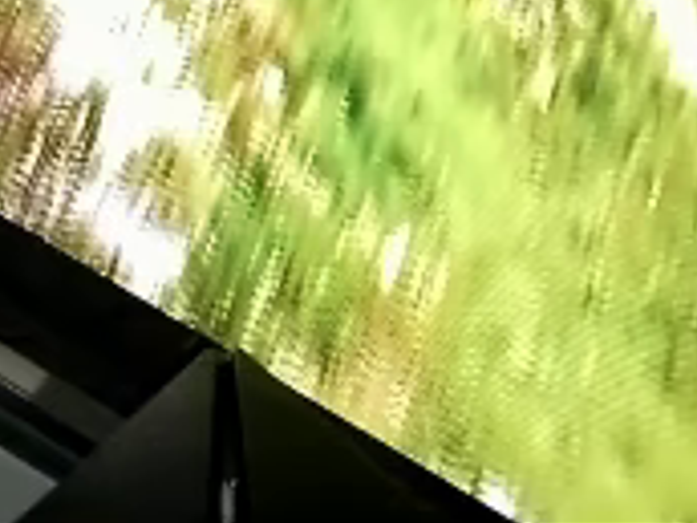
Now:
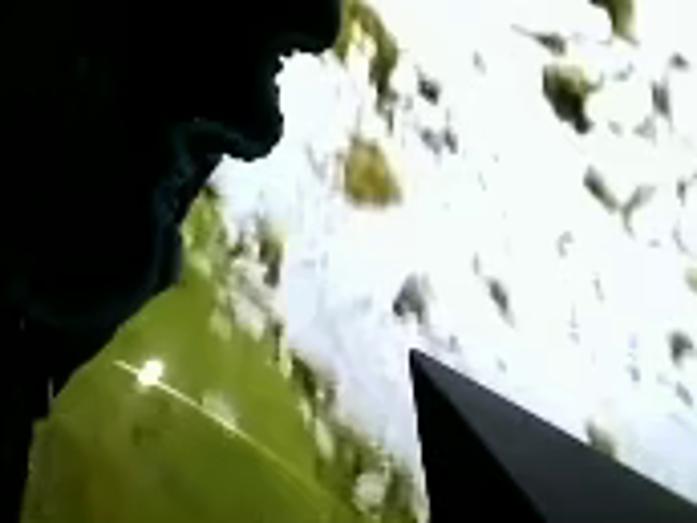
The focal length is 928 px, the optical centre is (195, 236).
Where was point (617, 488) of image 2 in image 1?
on the gripper
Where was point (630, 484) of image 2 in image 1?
on the gripper
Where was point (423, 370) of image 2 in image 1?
on the gripper
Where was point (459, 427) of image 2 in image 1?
on the gripper
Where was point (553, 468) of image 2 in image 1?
on the gripper
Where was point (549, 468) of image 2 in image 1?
on the gripper
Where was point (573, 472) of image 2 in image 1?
on the gripper
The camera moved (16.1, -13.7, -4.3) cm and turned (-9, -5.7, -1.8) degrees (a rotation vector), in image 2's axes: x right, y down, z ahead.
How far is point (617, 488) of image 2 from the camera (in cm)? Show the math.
In image 1: it moves with the camera, so can't triangulate
Depth by eye ≈ 13.5 cm
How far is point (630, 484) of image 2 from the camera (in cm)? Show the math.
In image 1: it moves with the camera, so can't triangulate
Depth by eye ≈ 13.7 cm
